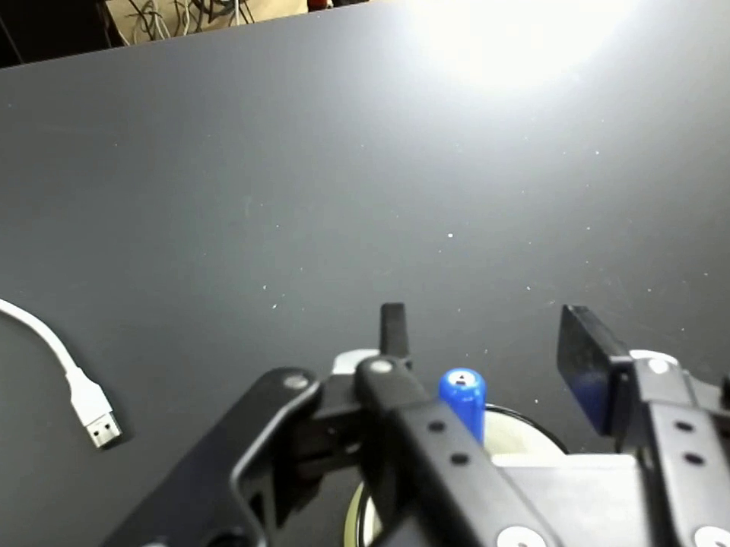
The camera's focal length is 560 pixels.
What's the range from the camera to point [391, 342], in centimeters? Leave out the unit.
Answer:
13.9
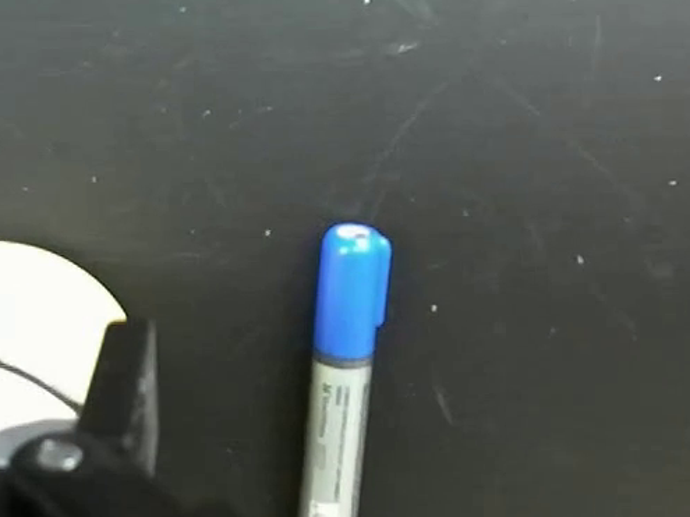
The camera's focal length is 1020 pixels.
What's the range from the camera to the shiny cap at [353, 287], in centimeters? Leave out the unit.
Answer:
29.4
